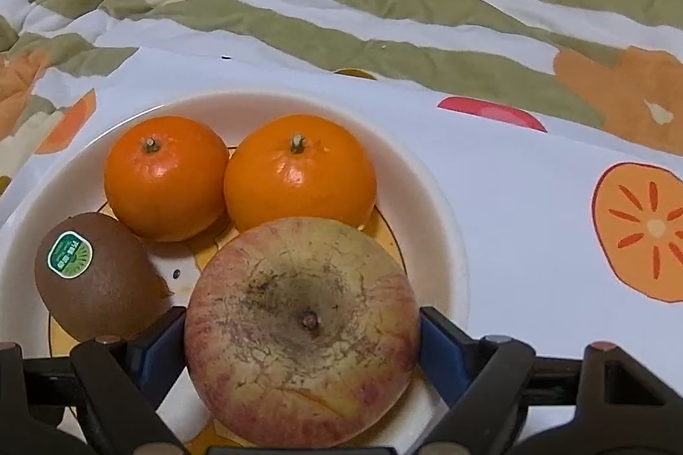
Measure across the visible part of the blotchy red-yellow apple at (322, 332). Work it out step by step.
Actual size ≈ 6.0 cm
Endpoints: (184, 332), (419, 332)
Size in the image = 419 - 184 = 235 px
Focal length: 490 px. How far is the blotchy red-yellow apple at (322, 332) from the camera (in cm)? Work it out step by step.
Distance from the camera = focal length × actual size / size in the image = 490 × 6.0 / 235 = 12.5 cm
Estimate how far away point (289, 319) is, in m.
0.115
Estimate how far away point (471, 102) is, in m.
0.281
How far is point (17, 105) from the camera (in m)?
0.614
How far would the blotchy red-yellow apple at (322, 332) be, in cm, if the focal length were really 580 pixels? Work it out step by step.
Distance from the camera = focal length × actual size / size in the image = 580 × 6.0 / 235 = 14.8 cm
